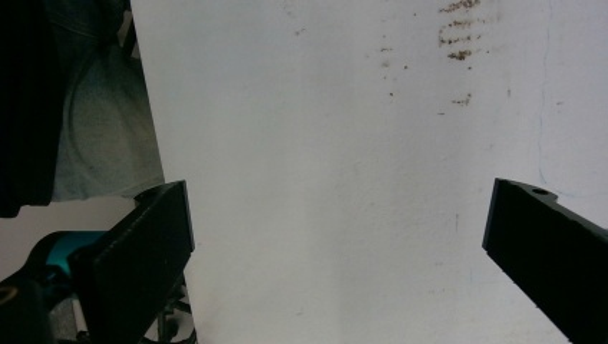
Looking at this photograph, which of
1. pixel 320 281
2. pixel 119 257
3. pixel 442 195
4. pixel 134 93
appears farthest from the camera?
pixel 134 93

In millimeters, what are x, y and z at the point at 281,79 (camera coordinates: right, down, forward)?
(-16, -70, 235)

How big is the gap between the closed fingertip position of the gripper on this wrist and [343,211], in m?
0.15

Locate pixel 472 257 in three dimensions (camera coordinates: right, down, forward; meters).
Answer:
(0.144, 0.072, 0.263)

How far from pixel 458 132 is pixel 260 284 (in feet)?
0.68

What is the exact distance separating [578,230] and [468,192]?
19.8 cm

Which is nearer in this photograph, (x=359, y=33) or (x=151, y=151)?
(x=359, y=33)

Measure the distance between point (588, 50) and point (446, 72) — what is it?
10.0 centimetres

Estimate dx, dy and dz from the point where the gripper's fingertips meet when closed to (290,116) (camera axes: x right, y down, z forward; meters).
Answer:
(-0.019, -0.051, 0.129)

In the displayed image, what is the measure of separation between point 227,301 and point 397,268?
0.510 ft

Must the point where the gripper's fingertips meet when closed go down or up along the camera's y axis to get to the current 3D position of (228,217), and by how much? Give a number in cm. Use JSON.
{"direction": "down", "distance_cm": 2.9}

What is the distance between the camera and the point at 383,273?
269 mm

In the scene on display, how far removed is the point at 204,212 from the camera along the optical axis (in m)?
0.26

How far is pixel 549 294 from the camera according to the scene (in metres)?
0.07

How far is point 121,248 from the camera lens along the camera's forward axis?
0.215ft

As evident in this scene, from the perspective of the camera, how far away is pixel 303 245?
26.6 centimetres

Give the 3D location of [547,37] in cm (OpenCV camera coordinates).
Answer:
(17.5, -9.6, 22.1)

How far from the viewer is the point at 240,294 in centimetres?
28.0

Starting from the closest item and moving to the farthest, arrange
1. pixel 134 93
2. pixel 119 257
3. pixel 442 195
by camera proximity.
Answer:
pixel 119 257 → pixel 442 195 → pixel 134 93

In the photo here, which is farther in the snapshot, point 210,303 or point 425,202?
point 210,303

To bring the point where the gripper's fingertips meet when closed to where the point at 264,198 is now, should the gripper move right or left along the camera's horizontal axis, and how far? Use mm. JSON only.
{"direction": "left", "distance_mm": 40}

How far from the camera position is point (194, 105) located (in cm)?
24.2

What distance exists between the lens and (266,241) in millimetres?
266

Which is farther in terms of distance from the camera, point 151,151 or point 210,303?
point 151,151

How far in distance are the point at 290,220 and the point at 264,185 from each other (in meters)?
0.04

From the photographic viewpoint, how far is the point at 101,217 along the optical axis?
36.78 inches
